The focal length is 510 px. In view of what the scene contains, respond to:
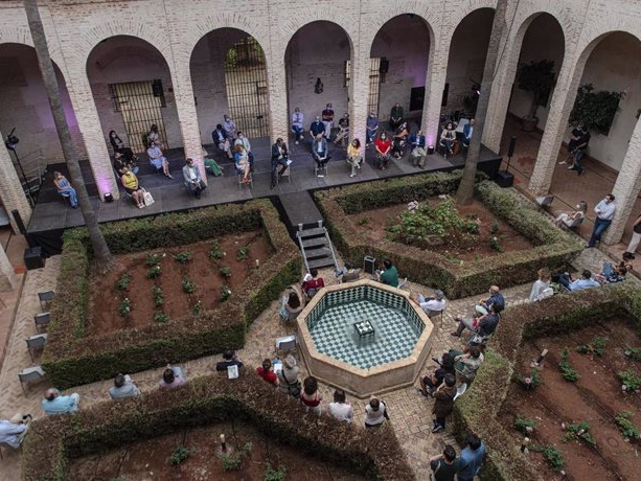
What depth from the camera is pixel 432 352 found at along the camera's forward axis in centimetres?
1084

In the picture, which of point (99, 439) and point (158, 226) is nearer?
point (99, 439)

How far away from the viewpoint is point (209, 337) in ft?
34.6

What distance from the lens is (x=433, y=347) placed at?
11.0m

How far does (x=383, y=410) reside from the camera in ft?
28.7

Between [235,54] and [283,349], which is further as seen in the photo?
[235,54]

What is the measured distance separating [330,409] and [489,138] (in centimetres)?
1261

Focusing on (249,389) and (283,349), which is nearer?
(249,389)

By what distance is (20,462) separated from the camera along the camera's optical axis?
29.3 feet

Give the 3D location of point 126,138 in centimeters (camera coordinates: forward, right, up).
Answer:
(1794, -692, 362)

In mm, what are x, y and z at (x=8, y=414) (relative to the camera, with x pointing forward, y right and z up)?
(9767, -6050, -3380)

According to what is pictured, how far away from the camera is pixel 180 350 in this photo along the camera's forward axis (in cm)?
1047

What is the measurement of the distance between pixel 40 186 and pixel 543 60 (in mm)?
18552

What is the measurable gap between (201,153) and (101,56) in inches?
189

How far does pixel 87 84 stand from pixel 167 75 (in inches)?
168

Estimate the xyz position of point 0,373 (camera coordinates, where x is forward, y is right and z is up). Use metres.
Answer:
(10.58, -6.73, -2.80)

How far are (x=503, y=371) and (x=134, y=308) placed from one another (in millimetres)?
8171

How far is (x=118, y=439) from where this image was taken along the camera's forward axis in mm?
8936

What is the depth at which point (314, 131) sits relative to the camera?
17.2 meters

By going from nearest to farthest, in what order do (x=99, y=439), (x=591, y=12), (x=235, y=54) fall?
(x=99, y=439) < (x=591, y=12) < (x=235, y=54)

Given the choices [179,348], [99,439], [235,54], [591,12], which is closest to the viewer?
[99,439]

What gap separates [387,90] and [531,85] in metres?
5.33

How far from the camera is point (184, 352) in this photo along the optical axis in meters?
10.5
